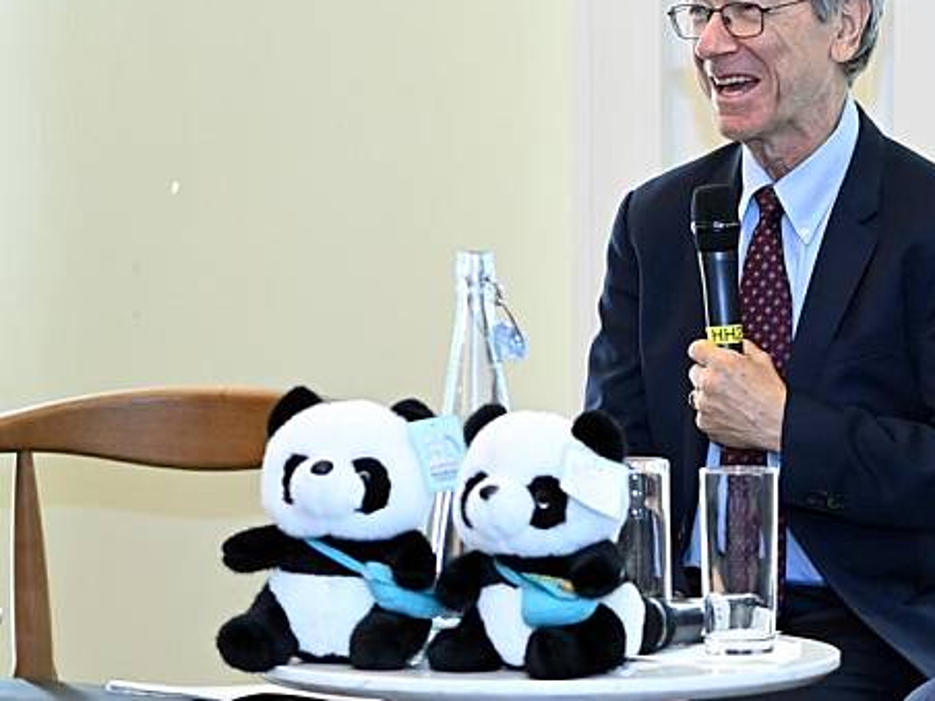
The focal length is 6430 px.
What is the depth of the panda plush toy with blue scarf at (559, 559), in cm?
548.0
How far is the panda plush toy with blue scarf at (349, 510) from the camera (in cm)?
551.8
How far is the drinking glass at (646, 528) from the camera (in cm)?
571.6
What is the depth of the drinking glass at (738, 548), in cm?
566.3
